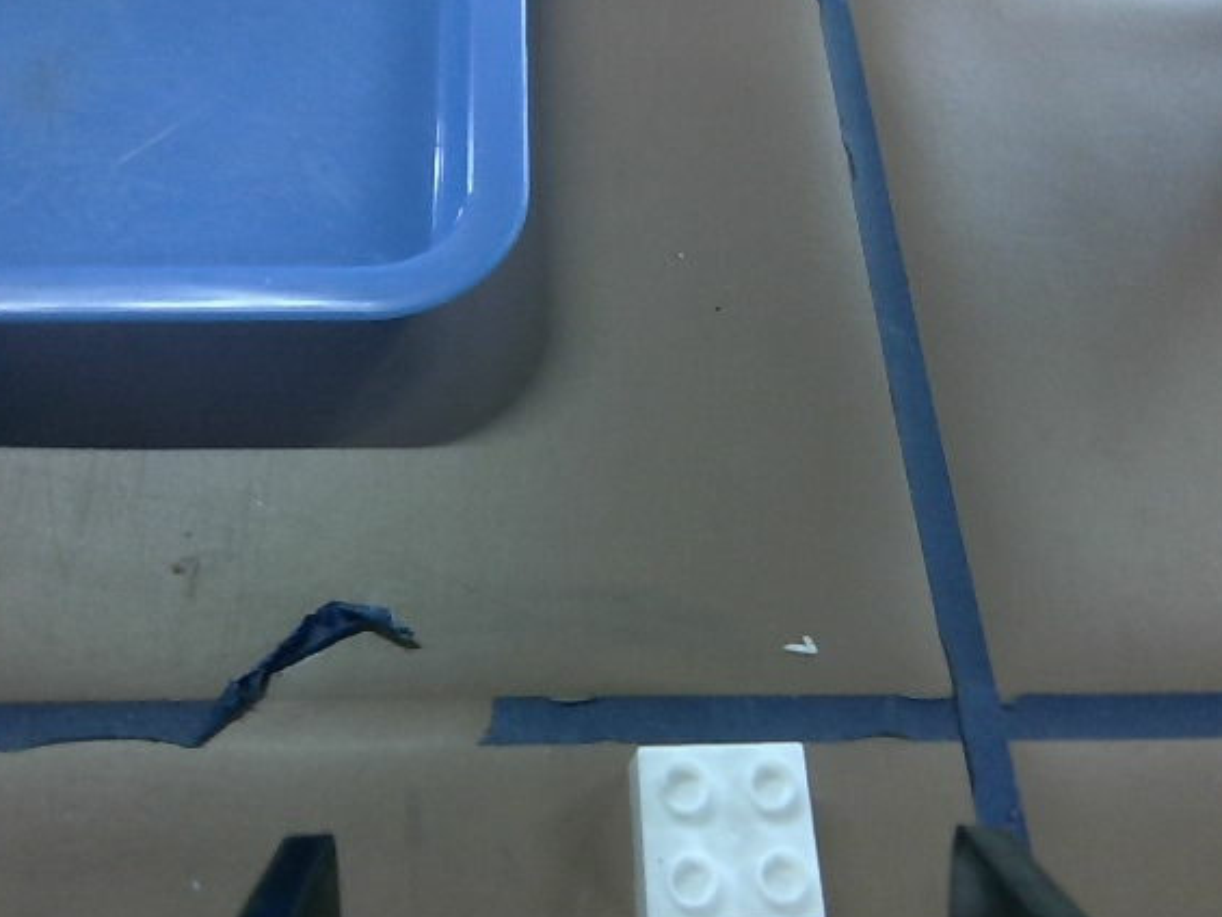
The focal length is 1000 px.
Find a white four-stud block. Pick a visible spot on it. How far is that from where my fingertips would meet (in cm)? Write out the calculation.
Where the fingertips would meet: pixel (641, 862), depth: about 16.0 cm
White four-stud block: pixel (721, 812), depth: about 18.1 cm
Ahead = object depth - fingertip depth = 18.1 - 16.0 = 2.1 cm
Right of the fingertips: about 1.6 cm
Down from the fingertips: about -0.1 cm
Distance = sqrt(ahead^2 + right^2 + down^2) = sqrt(2.1^2 + 1.6^2 + (-0.1)^2) = 2.6 cm
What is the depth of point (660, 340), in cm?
25.2
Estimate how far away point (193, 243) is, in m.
0.258
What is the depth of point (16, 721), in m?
0.203
